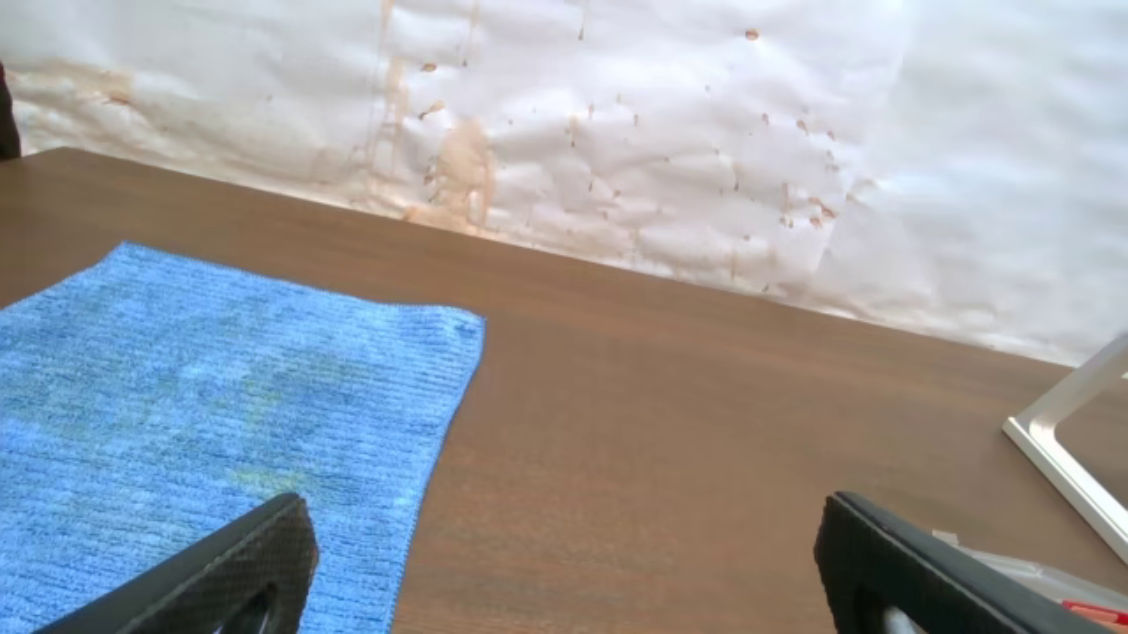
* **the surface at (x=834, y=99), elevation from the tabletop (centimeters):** 21.2
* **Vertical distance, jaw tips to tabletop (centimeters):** 17.1
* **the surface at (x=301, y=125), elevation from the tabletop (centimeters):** 7.6
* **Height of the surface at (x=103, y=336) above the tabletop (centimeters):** 0.0
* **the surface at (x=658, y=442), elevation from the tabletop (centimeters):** 0.0
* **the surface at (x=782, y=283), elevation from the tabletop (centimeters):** 2.1
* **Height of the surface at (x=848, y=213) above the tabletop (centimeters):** 11.1
